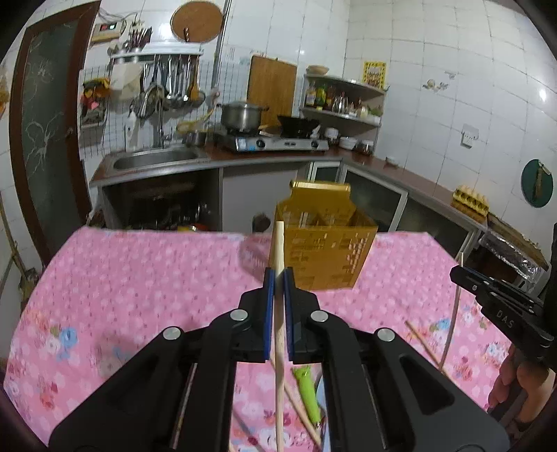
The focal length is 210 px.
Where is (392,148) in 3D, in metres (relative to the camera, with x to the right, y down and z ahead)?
(1.025, -0.659, 1.658)

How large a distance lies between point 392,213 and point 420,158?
27.41 inches

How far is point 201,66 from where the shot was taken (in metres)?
1.09

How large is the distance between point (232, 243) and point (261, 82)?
1.46m

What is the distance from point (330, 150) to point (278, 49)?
96.3cm

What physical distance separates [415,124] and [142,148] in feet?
6.77

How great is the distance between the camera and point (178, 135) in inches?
47.90

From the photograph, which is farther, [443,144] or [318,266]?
[443,144]

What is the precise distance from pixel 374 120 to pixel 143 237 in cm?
192.3

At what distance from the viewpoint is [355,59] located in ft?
5.36

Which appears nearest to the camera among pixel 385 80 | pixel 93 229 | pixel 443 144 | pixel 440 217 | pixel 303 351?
pixel 303 351

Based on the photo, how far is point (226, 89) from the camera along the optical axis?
1.29m

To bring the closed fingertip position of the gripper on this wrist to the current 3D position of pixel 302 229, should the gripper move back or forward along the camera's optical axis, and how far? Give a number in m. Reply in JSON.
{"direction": "forward", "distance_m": 0.157}

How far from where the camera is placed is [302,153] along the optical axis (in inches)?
51.14

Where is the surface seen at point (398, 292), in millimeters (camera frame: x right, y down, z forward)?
(236, 140, 360)

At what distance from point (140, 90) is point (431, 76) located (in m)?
2.15

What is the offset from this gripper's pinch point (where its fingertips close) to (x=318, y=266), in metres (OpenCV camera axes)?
(0.064, 0.036, 0.199)

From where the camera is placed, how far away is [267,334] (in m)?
0.07

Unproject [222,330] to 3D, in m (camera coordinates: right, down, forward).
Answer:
(-0.018, 0.036, 0.063)

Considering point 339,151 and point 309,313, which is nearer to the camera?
point 309,313

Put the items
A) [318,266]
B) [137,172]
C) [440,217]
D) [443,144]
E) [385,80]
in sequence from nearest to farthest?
[318,266], [137,172], [440,217], [443,144], [385,80]

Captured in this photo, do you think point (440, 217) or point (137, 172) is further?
point (440, 217)

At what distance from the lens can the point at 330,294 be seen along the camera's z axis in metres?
0.35

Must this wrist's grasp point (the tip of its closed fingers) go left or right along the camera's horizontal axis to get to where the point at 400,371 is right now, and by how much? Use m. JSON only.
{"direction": "right", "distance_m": 0.035}

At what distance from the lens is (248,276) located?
369mm

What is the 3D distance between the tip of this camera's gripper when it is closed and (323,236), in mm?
183

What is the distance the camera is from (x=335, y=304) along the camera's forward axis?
1.090 feet
